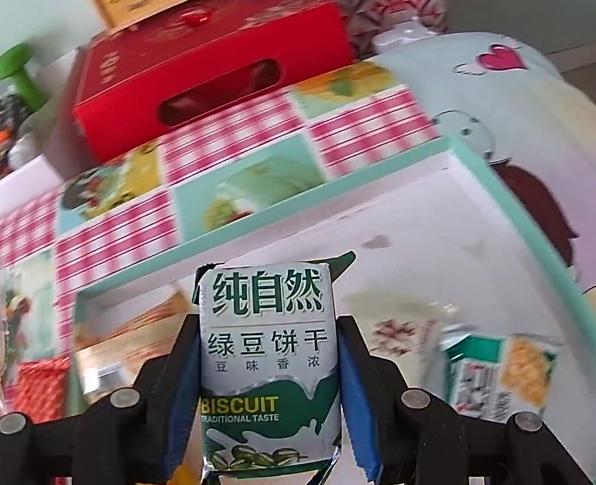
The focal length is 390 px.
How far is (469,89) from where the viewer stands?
0.31 metres

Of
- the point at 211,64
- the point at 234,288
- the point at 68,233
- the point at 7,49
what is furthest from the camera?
the point at 7,49

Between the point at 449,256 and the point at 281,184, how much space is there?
136mm

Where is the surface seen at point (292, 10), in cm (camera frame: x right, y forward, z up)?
(-0.2, 39.7, 27.0)

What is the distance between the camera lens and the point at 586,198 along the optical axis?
0.23 metres

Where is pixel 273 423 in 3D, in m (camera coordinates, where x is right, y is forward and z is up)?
(-0.006, 0.103, -0.052)

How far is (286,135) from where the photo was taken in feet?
1.03

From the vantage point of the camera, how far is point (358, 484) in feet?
0.58

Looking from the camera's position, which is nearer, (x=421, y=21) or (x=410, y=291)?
(x=410, y=291)

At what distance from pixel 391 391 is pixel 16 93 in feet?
2.35

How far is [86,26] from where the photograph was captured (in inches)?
20.22

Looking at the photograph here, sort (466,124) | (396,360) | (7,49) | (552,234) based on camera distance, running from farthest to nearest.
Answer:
(7,49)
(466,124)
(552,234)
(396,360)

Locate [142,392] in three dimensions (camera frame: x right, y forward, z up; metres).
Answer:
(-0.036, 0.082, -0.036)

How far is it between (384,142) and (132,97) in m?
0.29

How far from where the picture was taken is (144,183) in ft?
1.06

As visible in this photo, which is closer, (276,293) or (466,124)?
(276,293)

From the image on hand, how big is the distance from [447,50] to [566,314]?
0.29m

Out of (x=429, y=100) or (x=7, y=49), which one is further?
(x=7, y=49)

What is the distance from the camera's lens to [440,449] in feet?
0.21

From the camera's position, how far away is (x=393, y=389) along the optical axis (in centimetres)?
8.9

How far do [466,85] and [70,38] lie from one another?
2.030 feet

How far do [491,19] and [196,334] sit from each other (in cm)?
98.0

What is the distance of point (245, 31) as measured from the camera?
1.283 ft
